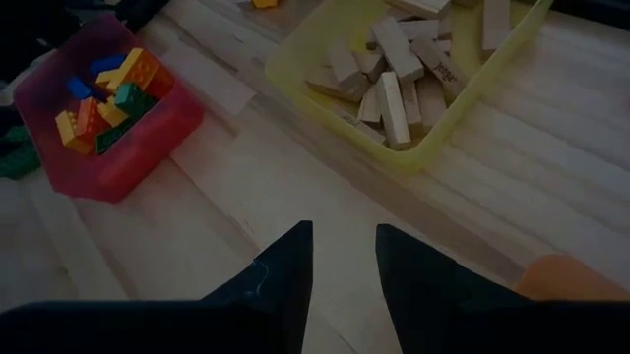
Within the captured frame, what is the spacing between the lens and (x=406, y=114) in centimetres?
30.5

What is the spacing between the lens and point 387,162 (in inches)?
12.29

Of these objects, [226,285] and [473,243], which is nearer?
[226,285]

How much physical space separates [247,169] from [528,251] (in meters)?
0.282

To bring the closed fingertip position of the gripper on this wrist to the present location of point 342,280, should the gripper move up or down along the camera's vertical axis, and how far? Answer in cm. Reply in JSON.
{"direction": "down", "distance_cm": 7.4}

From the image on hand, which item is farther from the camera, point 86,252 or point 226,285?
point 86,252

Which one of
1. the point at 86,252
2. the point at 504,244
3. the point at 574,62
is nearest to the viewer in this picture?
the point at 504,244

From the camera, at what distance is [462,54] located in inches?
13.45

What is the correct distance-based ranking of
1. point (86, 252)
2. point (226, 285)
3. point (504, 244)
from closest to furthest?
point (226, 285)
point (504, 244)
point (86, 252)

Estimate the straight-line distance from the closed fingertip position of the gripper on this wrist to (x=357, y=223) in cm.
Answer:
20.0

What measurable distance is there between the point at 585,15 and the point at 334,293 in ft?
1.212

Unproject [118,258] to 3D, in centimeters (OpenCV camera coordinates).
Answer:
(-23.4, 9.3, 37.3)

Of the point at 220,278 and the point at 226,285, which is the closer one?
the point at 226,285

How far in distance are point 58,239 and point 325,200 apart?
362 mm

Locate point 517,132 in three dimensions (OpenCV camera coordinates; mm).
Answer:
(185, -43, 295)

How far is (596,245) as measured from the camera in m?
0.244

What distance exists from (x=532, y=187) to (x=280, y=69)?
0.876 feet

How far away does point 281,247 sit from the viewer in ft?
0.273

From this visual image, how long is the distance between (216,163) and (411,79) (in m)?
0.239

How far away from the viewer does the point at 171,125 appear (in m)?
0.386

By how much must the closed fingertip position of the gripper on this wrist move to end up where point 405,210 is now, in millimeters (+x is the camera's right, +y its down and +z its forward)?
(71, 12, 188)

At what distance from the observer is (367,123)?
32.9 centimetres

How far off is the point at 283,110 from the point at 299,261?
325 mm

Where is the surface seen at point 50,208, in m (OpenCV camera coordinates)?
(-0.372, 0.042, 0.441)

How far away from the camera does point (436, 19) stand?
1.125 feet

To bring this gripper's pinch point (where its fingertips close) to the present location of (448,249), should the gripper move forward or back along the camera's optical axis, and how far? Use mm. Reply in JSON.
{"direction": "forward", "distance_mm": 164}

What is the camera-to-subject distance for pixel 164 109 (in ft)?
1.207
